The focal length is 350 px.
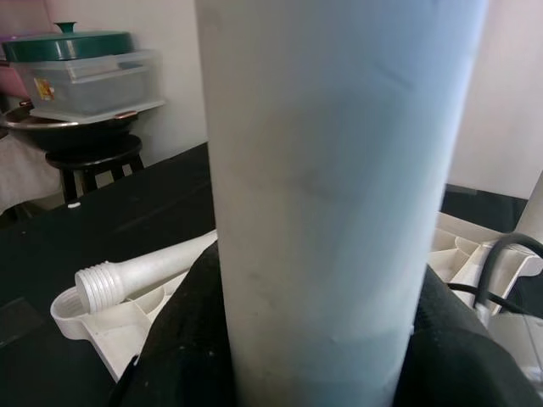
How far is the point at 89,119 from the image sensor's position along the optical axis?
773 millimetres

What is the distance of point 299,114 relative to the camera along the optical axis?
4.6cm

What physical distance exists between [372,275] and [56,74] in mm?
888

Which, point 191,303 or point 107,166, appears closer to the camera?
point 191,303

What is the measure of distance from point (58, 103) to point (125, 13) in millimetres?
274

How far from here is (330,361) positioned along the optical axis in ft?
0.18

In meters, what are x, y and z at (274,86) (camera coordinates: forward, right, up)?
(0.046, 0.000, 0.016)

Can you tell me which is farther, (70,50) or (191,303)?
(70,50)

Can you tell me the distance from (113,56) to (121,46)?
0.181ft

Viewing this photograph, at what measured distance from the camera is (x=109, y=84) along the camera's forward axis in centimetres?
78.4

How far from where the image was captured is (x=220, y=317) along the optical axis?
0.06 meters

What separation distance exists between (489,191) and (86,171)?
875mm

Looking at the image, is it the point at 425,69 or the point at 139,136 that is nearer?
the point at 425,69

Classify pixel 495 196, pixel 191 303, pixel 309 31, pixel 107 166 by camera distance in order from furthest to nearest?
1. pixel 107 166
2. pixel 495 196
3. pixel 191 303
4. pixel 309 31

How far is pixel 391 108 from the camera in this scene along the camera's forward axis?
1.81 inches

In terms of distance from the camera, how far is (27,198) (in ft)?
3.03

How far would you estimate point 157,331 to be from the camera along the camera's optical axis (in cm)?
6.2

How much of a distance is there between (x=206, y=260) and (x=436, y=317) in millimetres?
48

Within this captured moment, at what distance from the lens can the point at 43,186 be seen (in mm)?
924

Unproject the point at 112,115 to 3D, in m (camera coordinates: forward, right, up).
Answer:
(0.803, -0.380, 0.209)

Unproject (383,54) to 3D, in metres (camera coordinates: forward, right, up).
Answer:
(0.043, 0.013, 0.019)

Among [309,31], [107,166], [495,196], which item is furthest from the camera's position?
[107,166]
